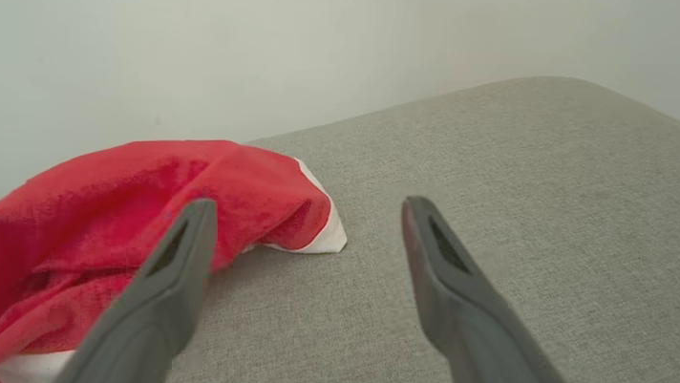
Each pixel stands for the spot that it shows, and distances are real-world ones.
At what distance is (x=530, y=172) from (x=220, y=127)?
0.426 metres

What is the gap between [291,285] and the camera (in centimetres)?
26.4

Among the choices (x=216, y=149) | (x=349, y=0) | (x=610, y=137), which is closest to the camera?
(x=216, y=149)

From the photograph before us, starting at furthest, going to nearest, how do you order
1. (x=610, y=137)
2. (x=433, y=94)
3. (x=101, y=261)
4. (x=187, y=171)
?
(x=433, y=94), (x=610, y=137), (x=187, y=171), (x=101, y=261)

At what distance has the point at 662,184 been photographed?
295mm

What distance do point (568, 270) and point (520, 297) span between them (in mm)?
33

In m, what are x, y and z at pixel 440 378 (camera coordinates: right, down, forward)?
(0.044, 0.083, 0.206)

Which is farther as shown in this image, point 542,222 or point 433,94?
point 433,94

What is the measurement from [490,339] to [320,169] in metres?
0.308

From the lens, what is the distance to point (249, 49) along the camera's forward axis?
0.589 metres

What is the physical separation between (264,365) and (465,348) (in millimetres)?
168

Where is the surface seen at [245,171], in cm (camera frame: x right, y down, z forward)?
(-5.2, -1.1, 25.4)

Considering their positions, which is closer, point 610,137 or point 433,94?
point 610,137

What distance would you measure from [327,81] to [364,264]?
400 mm

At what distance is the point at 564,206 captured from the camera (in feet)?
0.946

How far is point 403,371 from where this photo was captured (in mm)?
211

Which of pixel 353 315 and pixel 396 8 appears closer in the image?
pixel 353 315

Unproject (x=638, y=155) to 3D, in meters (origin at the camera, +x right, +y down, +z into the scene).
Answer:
(0.207, -0.025, 0.329)

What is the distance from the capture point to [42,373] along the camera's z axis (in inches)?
8.07

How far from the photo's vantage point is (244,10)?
1.863 feet

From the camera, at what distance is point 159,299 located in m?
0.079

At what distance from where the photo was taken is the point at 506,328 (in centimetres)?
7.6

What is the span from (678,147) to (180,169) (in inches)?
13.26
